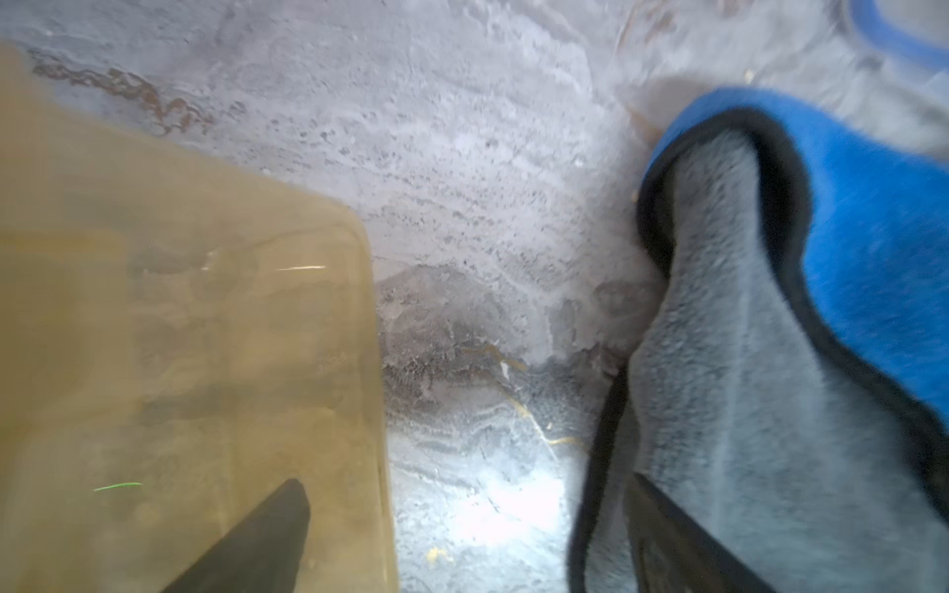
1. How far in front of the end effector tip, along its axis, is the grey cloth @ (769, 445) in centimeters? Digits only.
2.0
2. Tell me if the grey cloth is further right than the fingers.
Yes.
